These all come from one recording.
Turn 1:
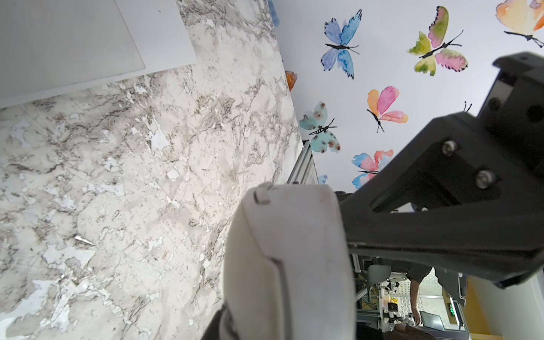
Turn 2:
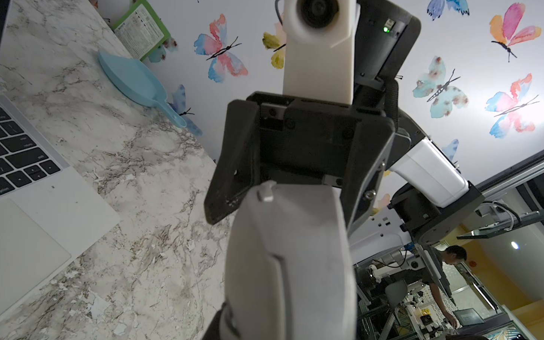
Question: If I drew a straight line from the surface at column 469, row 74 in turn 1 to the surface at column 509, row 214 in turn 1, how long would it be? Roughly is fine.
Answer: ~0.67 m

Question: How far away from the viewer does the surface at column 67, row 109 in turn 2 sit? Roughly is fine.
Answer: ~0.40 m

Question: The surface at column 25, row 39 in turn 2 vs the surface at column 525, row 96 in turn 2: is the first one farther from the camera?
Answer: no

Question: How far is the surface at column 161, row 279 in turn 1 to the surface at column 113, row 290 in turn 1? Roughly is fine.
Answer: ~0.05 m

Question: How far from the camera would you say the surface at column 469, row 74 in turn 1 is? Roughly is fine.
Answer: ~0.59 m

